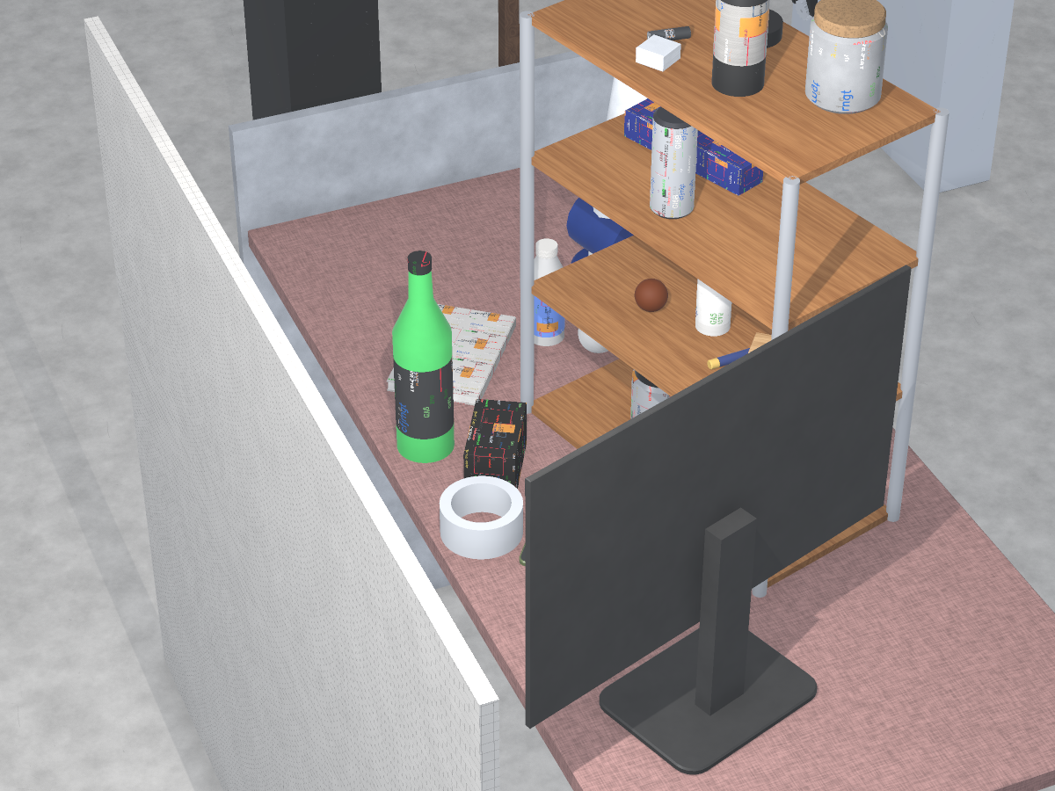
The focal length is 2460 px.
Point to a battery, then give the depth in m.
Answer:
(672,33), 2.881 m

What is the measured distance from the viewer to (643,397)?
3.209 meters

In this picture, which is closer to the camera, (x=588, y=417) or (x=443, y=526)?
(x=443, y=526)

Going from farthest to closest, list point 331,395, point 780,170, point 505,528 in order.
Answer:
point 331,395
point 505,528
point 780,170

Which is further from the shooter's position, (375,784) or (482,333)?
(482,333)

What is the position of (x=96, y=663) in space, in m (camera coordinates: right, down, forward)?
(-0.718, 0.446, 4.095)

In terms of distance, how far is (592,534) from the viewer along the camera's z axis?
2553 mm

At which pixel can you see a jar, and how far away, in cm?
(847,55), 270.9 cm

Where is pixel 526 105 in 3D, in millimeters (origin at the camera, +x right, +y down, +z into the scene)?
(-2, -355, 3007)

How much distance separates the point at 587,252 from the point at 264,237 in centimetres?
48.5

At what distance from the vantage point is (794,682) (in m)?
2.886

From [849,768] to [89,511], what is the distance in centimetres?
199.1

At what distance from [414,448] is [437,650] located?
809 millimetres

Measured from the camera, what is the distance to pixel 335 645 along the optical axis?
2850 millimetres

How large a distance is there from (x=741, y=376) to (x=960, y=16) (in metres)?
2.550

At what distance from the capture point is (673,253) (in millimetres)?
2891

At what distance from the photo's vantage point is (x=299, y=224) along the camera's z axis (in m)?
3.661

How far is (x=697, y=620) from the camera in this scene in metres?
2.775

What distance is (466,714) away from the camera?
237.9 centimetres
